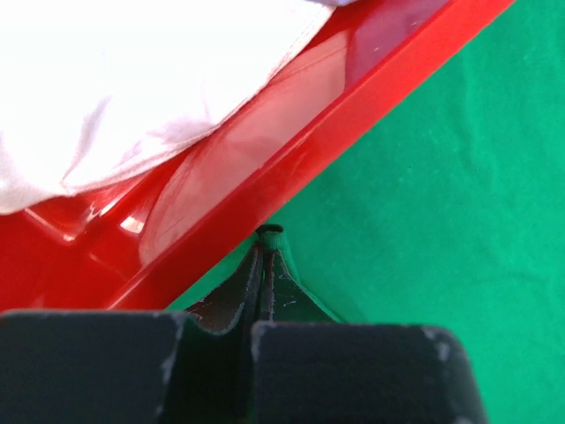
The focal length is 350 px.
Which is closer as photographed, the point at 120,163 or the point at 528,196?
the point at 120,163

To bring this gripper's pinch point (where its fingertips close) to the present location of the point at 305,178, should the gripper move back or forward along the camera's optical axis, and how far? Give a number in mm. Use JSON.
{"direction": "back", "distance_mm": 50}

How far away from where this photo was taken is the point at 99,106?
0.125 m

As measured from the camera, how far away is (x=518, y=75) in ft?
0.673

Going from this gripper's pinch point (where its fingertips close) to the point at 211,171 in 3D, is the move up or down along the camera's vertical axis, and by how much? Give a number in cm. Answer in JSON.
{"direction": "up", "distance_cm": 3.6}

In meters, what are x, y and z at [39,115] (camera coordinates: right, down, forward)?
(-0.082, -0.034, 0.116)

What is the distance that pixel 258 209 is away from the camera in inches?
3.86

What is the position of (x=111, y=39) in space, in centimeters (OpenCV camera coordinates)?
(-6.0, -6.2, 12.1)

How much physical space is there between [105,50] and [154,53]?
16 mm

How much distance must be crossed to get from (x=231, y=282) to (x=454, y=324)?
0.229 meters

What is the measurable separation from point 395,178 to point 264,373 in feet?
0.618

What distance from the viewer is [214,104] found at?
139mm

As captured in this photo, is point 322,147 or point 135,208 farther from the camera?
point 135,208

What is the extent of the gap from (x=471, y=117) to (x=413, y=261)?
0.316 feet

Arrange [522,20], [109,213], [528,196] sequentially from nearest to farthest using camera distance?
[109,213]
[522,20]
[528,196]

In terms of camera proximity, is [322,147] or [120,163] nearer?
[322,147]

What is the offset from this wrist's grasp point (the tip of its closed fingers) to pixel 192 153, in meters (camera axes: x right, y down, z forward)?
(-0.033, -0.045, 0.004)

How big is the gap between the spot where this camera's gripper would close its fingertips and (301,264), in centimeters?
5.7

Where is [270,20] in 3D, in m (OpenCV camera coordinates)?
(-0.004, -0.078, 0.138)

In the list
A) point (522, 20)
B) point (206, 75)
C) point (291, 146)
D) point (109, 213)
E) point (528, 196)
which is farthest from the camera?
point (528, 196)

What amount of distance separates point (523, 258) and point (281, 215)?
20.4cm

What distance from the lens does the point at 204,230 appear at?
0.096m

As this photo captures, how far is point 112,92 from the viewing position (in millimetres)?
126

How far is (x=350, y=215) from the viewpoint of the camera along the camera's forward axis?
20.1cm

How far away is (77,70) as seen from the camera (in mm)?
119

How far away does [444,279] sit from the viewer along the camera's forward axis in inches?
9.60

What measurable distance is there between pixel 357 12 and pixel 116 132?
0.113 meters
